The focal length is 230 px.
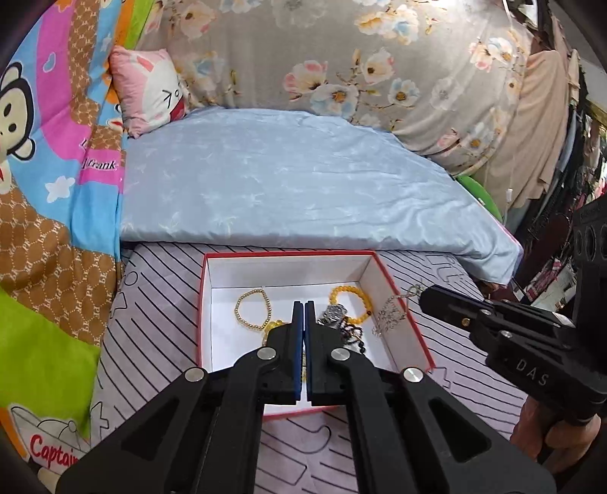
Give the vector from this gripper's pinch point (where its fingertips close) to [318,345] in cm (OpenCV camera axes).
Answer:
(0.6, 0.4, -4.4)

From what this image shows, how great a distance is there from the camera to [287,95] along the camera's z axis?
0.88 metres

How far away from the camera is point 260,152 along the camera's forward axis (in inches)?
22.59

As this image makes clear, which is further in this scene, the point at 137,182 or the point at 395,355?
the point at 137,182

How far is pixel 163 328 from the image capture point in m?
0.23

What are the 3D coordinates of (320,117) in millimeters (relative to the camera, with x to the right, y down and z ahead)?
(75, -577, 932)

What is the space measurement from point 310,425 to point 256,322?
0.14 metres

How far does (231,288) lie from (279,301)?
0.219 ft

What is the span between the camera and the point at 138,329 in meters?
0.22

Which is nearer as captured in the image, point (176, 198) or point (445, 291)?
point (445, 291)

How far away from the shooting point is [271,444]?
0.17 metres

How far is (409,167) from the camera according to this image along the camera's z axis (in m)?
0.84

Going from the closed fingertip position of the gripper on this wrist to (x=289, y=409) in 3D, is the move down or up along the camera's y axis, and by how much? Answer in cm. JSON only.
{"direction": "down", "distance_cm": 13.4}

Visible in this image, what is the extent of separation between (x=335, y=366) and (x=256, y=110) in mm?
1039

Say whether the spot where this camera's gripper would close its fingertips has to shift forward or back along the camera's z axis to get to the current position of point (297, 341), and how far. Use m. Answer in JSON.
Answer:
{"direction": "back", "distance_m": 0.042}

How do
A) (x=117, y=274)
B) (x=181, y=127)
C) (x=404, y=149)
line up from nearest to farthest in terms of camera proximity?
1. (x=117, y=274)
2. (x=181, y=127)
3. (x=404, y=149)

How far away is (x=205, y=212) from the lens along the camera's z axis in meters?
0.35

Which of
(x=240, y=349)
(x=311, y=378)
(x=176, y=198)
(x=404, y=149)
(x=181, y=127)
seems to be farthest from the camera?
(x=404, y=149)

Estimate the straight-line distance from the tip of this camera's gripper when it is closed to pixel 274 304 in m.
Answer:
0.18

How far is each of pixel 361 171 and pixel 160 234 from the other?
0.54m

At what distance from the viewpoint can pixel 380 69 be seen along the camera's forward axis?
30.66 inches

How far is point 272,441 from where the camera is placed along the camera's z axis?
169mm

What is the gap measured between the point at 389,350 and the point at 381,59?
1.09 meters

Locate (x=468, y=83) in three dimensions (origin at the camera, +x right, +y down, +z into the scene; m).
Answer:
(0.825, -0.817, 0.723)

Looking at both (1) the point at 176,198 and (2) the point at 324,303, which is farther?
(1) the point at 176,198

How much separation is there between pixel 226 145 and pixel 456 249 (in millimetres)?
654

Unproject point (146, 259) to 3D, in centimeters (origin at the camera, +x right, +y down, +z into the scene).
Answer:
(-23.8, 1.9, 29.6)
